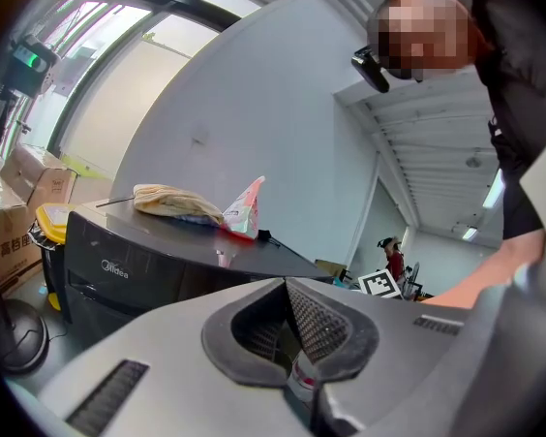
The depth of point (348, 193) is 156.6 centimetres.
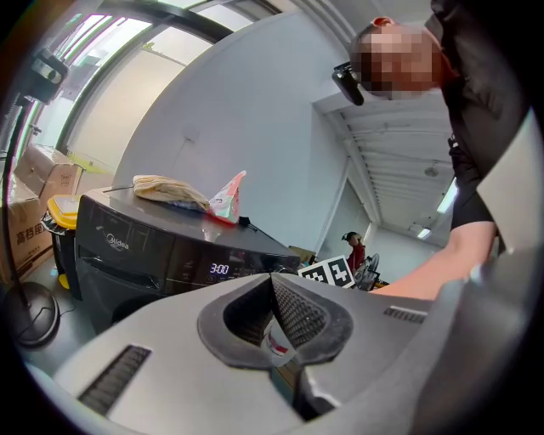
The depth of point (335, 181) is 186.8 centimetres.
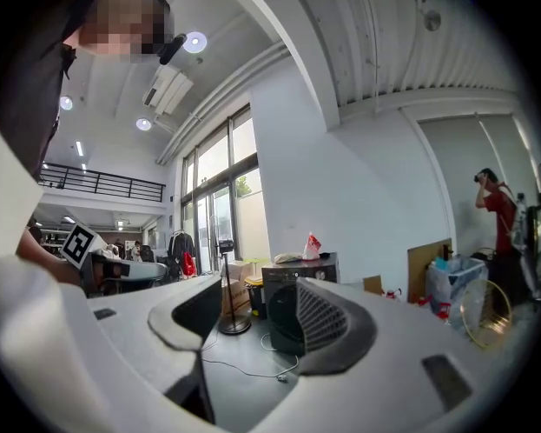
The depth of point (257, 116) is 227.2 centimetres.
